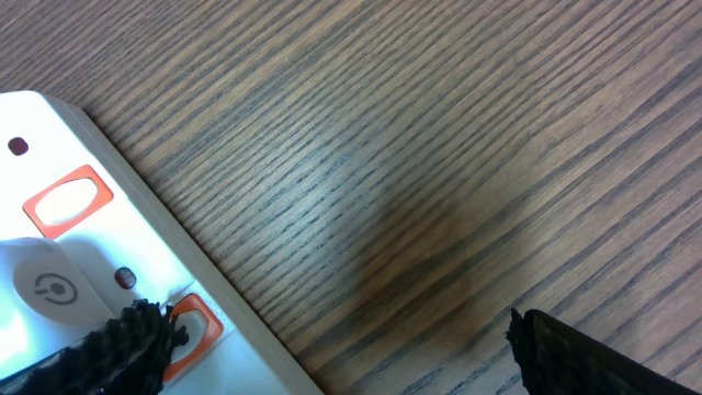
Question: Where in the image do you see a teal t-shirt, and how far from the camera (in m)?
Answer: no teal t-shirt visible

